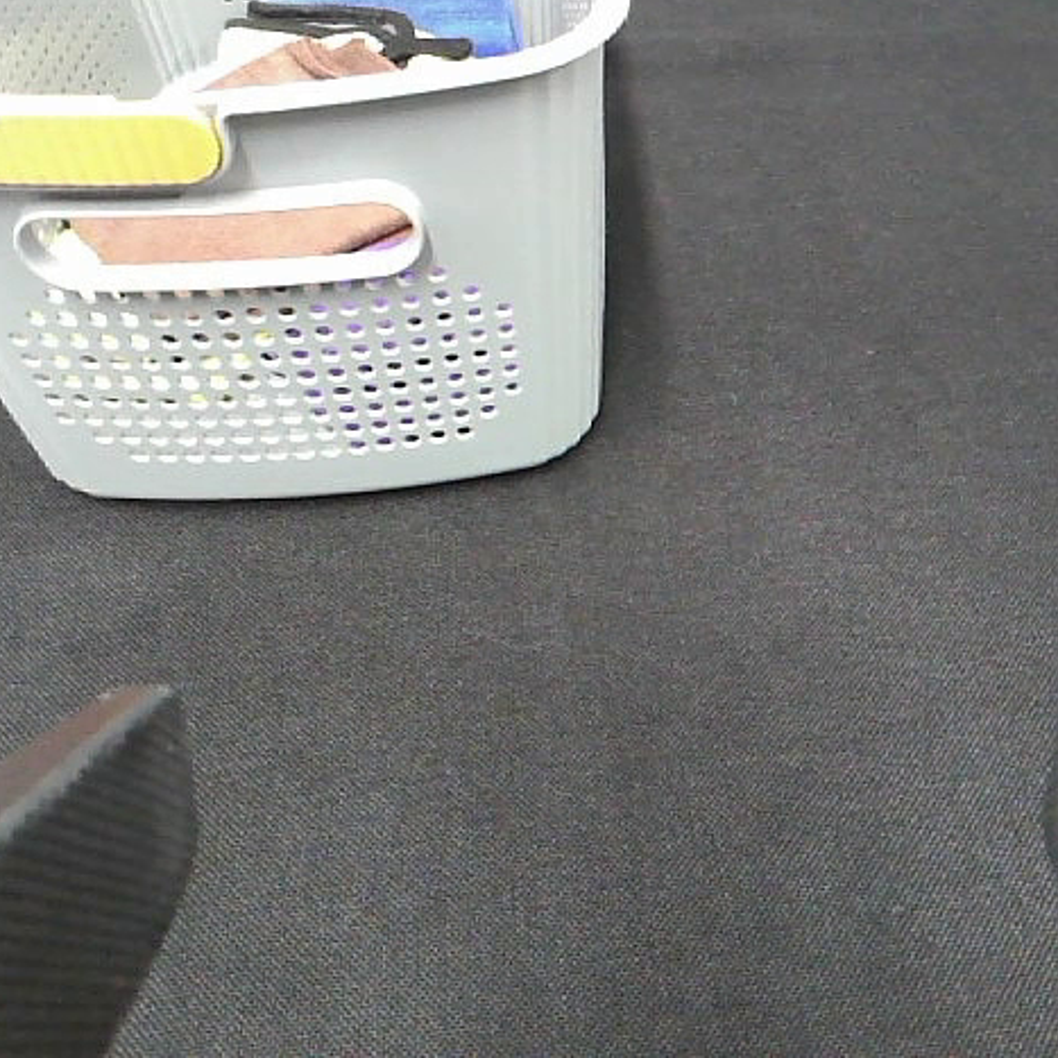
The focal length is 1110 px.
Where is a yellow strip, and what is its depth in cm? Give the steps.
Location: (48, 139)
Endpoints: (61, 116), (61, 184)
Span in the image = 184 - 116 = 68 px
Physical span: about 1.8 cm
Depth = focal length * physical span / span in the image = 1110 * 1.8 / 68 = 29.4 cm
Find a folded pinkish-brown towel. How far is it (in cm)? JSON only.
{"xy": [239, 232], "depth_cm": 33.9}
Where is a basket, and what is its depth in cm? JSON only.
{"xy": [331, 311], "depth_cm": 35.7}
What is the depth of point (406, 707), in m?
0.382
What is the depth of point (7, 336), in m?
0.360
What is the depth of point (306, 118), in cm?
29.7
